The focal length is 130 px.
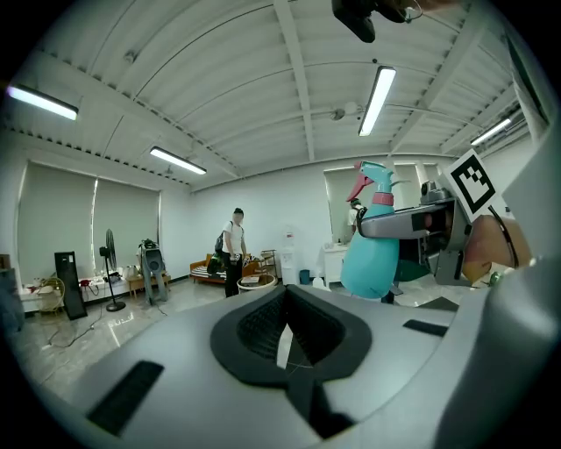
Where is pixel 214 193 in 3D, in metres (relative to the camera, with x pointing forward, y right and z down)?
(3.588, -2.005, -0.885)

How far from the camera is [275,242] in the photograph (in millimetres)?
3132

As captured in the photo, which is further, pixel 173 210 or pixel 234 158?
pixel 173 210

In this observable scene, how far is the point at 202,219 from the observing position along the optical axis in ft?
11.937

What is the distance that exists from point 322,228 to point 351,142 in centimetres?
200.7

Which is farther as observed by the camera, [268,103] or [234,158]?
[234,158]

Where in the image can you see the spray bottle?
(372,254)

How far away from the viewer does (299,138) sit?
7.402 ft

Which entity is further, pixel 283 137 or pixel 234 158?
pixel 234 158

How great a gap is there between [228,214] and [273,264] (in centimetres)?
179.2

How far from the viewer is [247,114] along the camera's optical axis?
61.03 inches

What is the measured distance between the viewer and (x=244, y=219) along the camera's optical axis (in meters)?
3.327

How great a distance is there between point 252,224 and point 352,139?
298.0 centimetres

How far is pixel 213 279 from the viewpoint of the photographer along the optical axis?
2.674m

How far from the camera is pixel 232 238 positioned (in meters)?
2.018

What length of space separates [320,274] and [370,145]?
10.526 ft

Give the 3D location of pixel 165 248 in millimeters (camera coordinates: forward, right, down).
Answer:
(2792, -3103, 670)

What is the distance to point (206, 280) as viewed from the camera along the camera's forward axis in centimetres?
274.7
